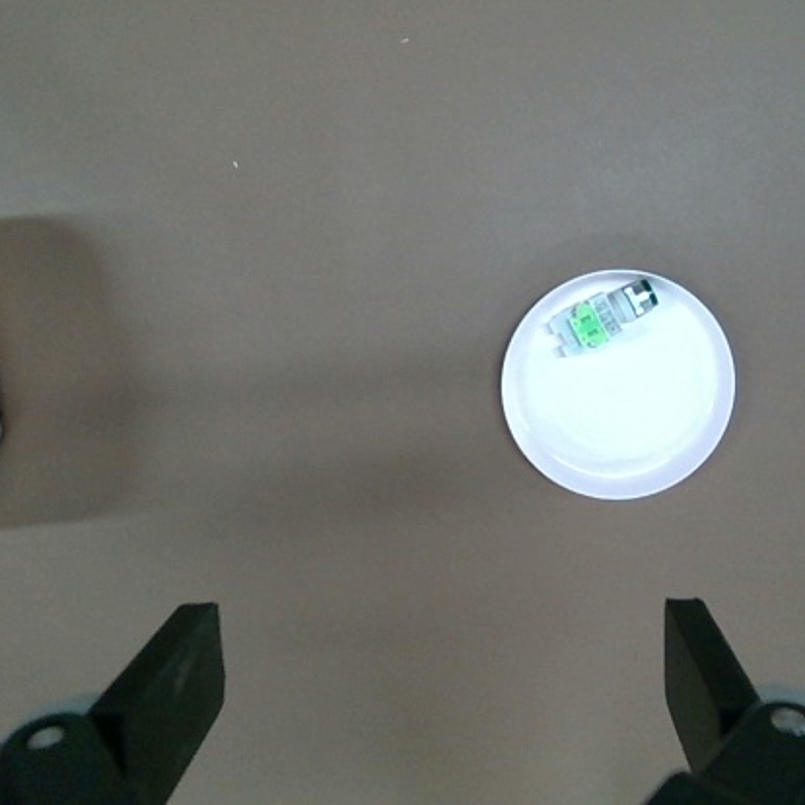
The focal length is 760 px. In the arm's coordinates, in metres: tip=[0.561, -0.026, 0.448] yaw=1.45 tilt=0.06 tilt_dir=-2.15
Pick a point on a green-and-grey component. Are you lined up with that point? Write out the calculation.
Green-and-grey component: at (601, 319)
Spot straight below the gripper: (502, 366)
Gap right in the image ≈ 0.077 m
Gap up in the image ≈ 0.037 m
Image right, in the arm's axes = (cos(yaw), sin(yaw)) = (cos(1.45), sin(1.45)) = (0.121, 0.993)
Image up, in the arm's axes = (-sin(yaw), cos(yaw)) = (-0.993, 0.121)
Move = gap right × image right + gap up × image up = 0.077 × (0.121, 0.993) + 0.037 × (-0.993, 0.121) = (-0.027, 0.081) m
New position = tip + move = (0.561, -0.026) + (-0.027, 0.081) = (0.534, 0.055) m
Length of the move = √((-0.027)² + 0.081²) = 0.085 m
Lined up (within 0.02 m)? 0.085 ≥ 0.02, so no
